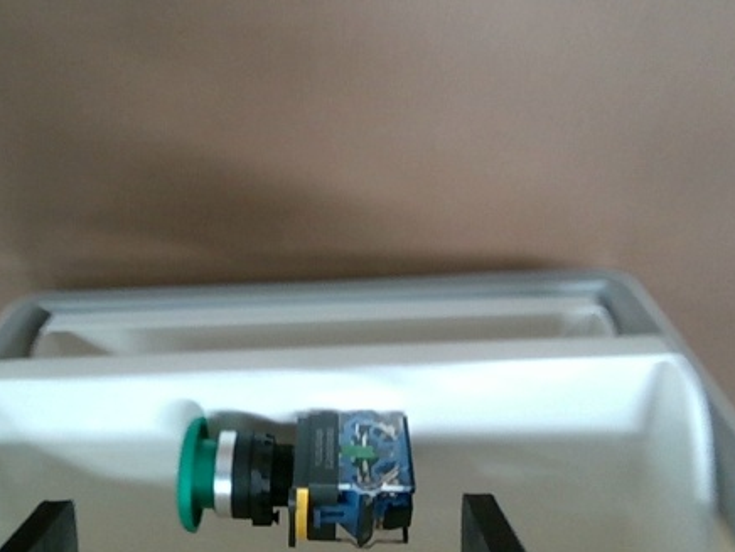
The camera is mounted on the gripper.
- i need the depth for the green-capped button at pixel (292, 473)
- The green-capped button at pixel (292, 473) sits about 21.3 centimeters away.
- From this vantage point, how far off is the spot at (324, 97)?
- Close to 25.7 centimeters.
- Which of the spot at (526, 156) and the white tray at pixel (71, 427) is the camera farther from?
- The spot at (526, 156) is further.
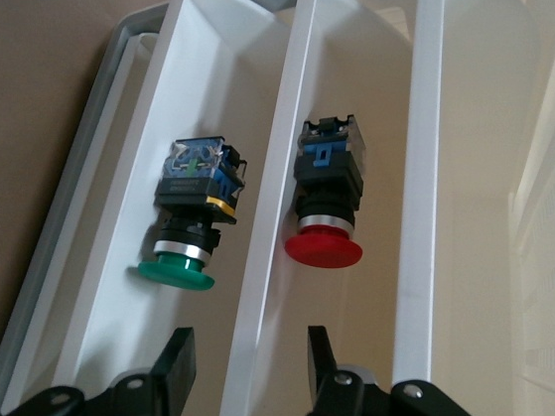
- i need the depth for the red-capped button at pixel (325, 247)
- The red-capped button at pixel (325, 247) sits about 18.6 centimeters away.
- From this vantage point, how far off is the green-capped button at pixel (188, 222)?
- Close to 19.3 centimeters.
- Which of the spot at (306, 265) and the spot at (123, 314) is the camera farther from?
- The spot at (306, 265) is further.
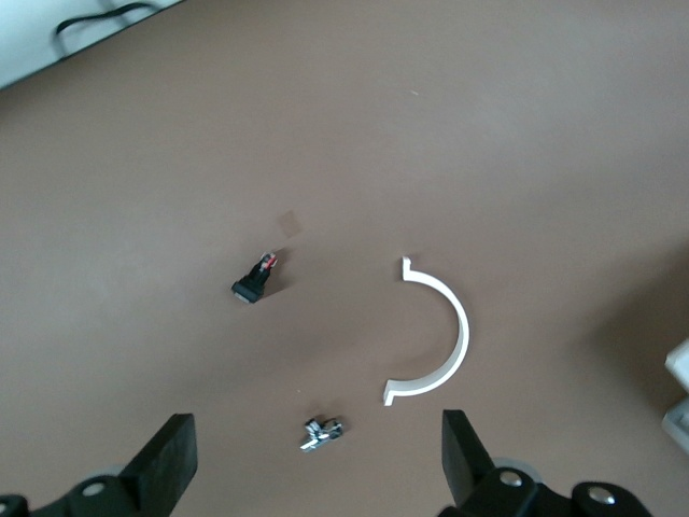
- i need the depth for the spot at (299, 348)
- The spot at (299, 348) sits about 54.6 centimeters away.
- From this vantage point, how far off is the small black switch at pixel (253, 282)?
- Close to 49.7 centimeters.
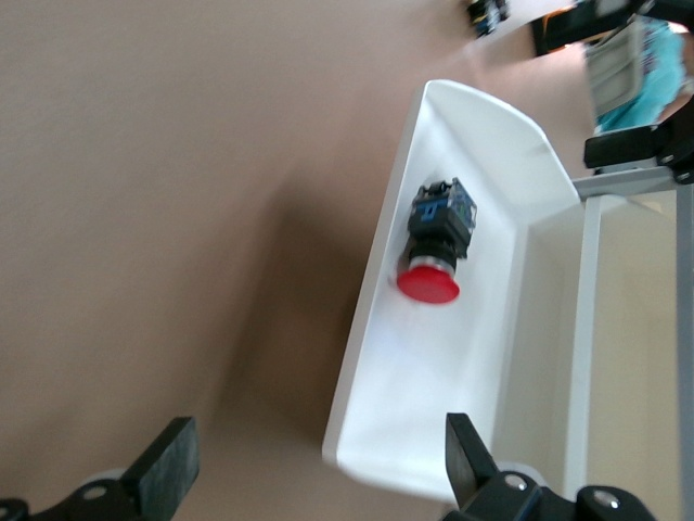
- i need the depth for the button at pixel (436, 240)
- The button at pixel (436, 240) sits about 28.3 centimeters away.
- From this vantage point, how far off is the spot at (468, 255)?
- Close to 35.3 centimeters.
